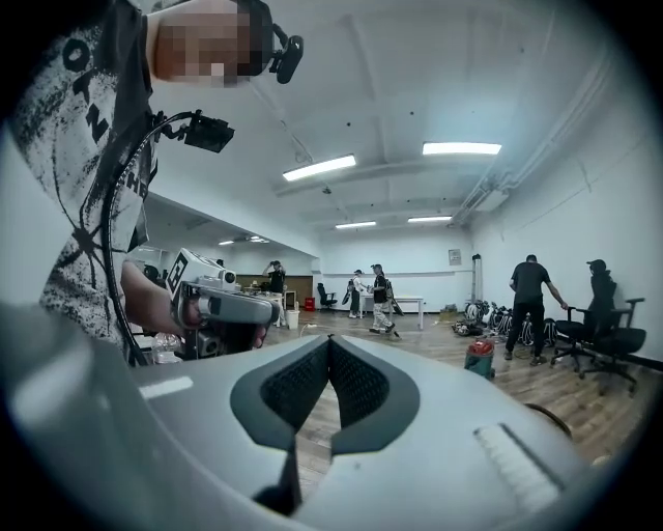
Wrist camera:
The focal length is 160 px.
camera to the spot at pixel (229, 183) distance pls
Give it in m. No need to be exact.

2.68 metres.

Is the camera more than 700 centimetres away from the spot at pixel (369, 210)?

No.

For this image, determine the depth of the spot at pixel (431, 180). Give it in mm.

3159 millimetres.

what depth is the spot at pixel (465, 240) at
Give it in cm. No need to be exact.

439 centimetres.

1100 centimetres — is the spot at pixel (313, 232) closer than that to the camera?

Yes.

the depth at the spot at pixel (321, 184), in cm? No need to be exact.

350 centimetres.

